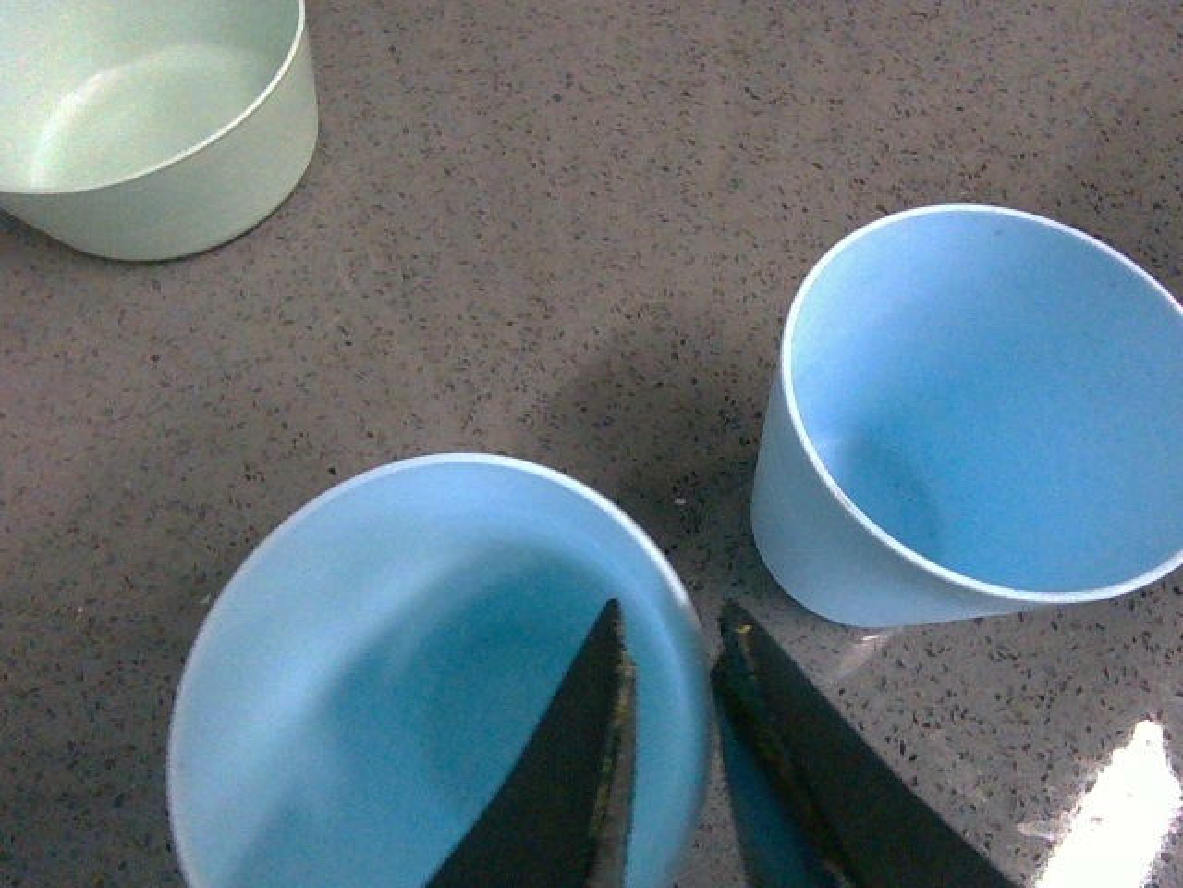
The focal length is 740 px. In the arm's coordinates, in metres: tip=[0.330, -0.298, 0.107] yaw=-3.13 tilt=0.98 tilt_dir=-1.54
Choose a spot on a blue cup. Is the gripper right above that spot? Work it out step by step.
Blue cup: at (376, 666)
Spot straight below the gripper: (655, 610)
Error right in the picture ≈ -0.051 m
Error up in the picture ≈ 0.000 m
Picture right, in the arm's axes = (cos(yaw), sin(yaw)) = (cos(-3.13), sin(-3.13)) = (-1.000, -0.012)
Picture up, in the arm's axes = (-sin(yaw), cos(yaw)) = (0.012, -1.000)
Move = error right × picture right + error up × picture up = -0.051 × (-1.000, -0.012) + 0.000 × (0.012, -1.000) = (0.051, 0.001) m
Goal = tip + move = (0.330, -0.298) + (0.051, 0.001) = (0.381, -0.297) m
Distance to move = √(0.051² + 0.001²) = 0.051 m
Lined up (within 0.02 m)? 0.051 ≥ 0.02, so no
